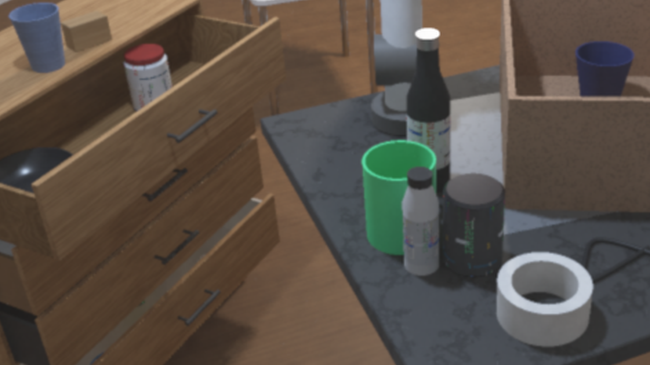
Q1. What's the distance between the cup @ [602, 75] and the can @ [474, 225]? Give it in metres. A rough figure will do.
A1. 0.5

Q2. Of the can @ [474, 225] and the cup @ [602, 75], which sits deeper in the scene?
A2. cup

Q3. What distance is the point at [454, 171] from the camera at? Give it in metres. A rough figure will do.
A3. 1.3

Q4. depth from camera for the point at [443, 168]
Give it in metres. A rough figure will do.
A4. 1.2

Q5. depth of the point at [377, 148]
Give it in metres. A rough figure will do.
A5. 1.1

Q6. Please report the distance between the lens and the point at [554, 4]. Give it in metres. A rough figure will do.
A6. 1.4

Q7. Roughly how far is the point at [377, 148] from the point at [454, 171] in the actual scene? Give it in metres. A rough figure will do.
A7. 0.2

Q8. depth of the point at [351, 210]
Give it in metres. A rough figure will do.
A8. 1.2

